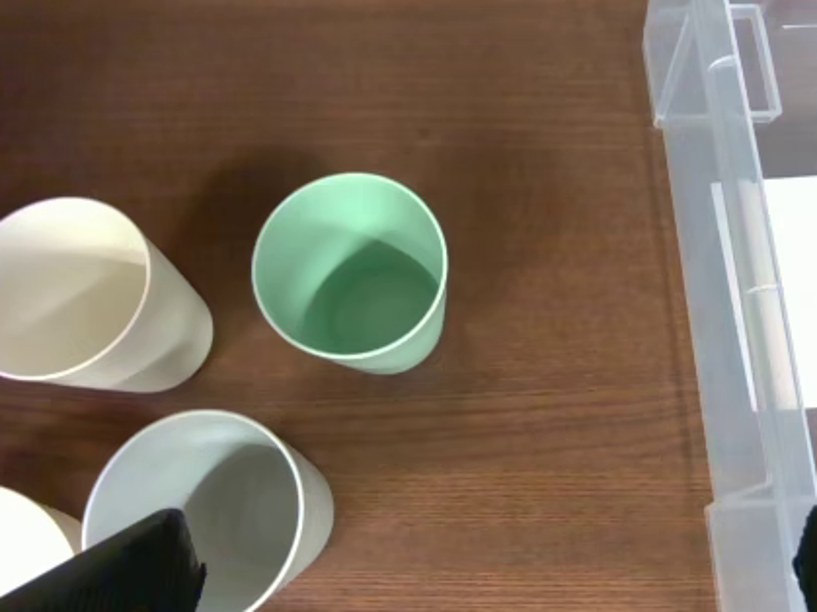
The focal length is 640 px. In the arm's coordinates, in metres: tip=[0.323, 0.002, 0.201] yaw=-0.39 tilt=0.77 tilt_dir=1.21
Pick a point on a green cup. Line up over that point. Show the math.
Green cup: pixel (350, 258)
Spot straight below the gripper: (513, 531)
Error right in the picture ~ -0.082 m
Error up in the picture ~ 0.128 m
Picture right, in the arm's axes = (cos(yaw), sin(yaw)) = (cos(-0.39), sin(-0.39)) = (0.925, -0.380)
Picture up, in the arm's axes = (-sin(yaw), cos(yaw)) = (0.380, 0.925)
Move = error right * picture right + error up * picture up = -0.082 * (0.925, -0.380) + 0.128 * (0.380, 0.925) = (-0.027, 0.150) m
New position = tip + move = (0.323, 0.002) + (-0.027, 0.150) = (0.296, 0.152) m
Length of the move = sqrt((-0.027)**2 + 0.150**2) = 0.152 m
Lined up before the move (within 0.02 m)? 0.152 >= 0.02, so no
